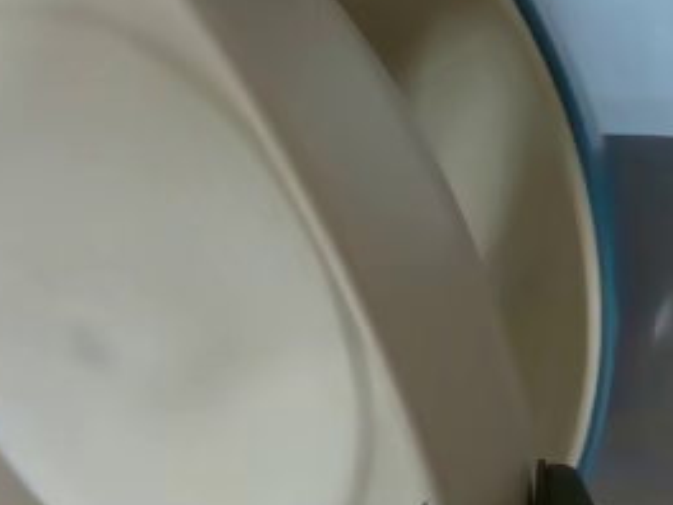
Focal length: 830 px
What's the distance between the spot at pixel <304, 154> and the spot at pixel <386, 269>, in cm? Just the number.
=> 1.3
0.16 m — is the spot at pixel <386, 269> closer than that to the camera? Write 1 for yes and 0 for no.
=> 1
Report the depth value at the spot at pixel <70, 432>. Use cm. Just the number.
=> 17.4
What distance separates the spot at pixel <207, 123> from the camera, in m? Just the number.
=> 0.125
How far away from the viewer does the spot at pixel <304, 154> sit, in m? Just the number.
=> 0.072
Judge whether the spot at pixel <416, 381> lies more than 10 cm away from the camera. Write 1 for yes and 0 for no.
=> 0
